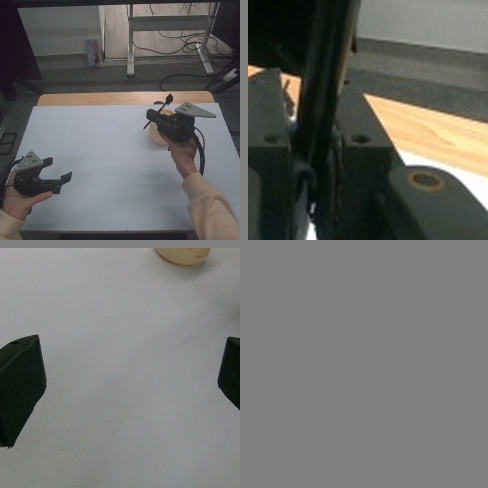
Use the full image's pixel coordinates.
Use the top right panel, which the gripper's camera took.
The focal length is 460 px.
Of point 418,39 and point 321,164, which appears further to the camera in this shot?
point 418,39

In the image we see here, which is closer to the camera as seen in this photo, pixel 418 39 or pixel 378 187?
pixel 378 187

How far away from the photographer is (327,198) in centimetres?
8.6

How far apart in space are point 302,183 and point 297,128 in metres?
0.010

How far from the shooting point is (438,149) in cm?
46.6

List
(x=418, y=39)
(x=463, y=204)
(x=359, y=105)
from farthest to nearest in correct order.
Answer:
(x=418, y=39)
(x=359, y=105)
(x=463, y=204)

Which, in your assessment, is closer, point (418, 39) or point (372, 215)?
point (372, 215)

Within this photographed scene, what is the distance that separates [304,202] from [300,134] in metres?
0.014

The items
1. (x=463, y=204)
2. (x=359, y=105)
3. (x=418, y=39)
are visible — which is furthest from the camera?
(x=418, y=39)

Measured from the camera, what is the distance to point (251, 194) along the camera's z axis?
6.9 centimetres

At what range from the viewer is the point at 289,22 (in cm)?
151.8

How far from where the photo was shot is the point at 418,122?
507 millimetres

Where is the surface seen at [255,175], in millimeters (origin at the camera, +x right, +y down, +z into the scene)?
(-18, 9, 73)

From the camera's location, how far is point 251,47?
161.1 centimetres

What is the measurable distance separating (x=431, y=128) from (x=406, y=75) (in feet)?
4.523

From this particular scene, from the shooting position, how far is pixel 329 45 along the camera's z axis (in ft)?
0.241

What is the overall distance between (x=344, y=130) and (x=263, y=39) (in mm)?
1561

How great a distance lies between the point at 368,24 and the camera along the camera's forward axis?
2008 millimetres

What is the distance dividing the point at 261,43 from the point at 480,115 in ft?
2.479

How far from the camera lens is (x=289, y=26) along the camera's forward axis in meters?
1.525

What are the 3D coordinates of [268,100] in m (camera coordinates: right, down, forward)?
(-0.021, -0.004, 0.095)

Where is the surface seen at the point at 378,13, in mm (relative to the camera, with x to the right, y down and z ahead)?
(38, -438, 1948)

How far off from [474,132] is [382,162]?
41.3 centimetres
